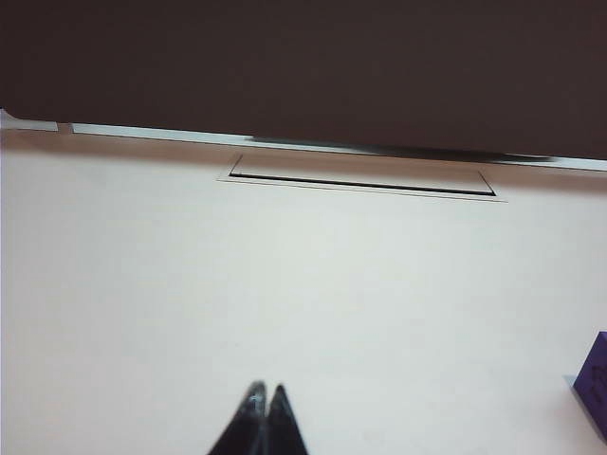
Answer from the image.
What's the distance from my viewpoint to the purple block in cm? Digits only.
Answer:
28.5
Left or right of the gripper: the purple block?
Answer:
right
